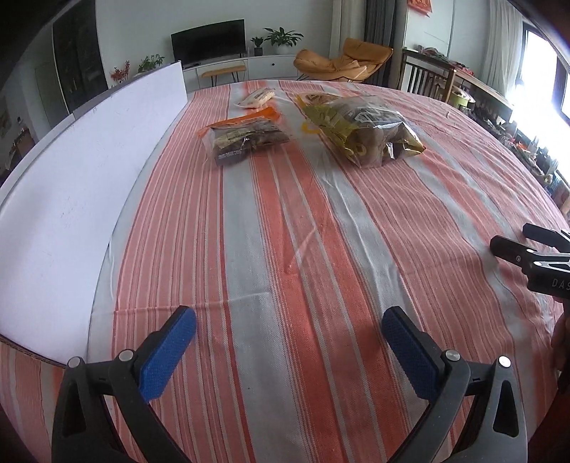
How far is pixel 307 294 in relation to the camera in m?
0.111

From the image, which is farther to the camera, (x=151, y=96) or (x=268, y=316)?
(x=151, y=96)

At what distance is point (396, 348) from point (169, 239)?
0.488 feet

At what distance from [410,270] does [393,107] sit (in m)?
0.354

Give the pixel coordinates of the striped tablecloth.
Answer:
[285, 249]

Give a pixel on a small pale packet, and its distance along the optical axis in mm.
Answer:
(255, 98), 273 mm

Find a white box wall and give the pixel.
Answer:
(78, 185)

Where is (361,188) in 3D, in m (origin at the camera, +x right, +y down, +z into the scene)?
(0.058, -0.043, 0.162)

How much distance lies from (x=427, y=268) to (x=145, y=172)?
262 mm

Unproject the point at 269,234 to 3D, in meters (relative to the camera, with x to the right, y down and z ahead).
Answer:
(-0.011, -0.005, 0.134)

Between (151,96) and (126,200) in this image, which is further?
(151,96)

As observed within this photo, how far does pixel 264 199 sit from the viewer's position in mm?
152

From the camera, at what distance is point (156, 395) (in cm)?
5.3

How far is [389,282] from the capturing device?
113 mm

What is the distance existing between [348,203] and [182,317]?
127 mm

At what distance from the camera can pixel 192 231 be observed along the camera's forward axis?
13.6cm

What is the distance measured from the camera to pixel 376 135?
142mm

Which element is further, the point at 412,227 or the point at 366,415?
the point at 412,227

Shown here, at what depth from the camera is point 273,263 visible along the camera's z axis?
0.122m

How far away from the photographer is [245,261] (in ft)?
0.402
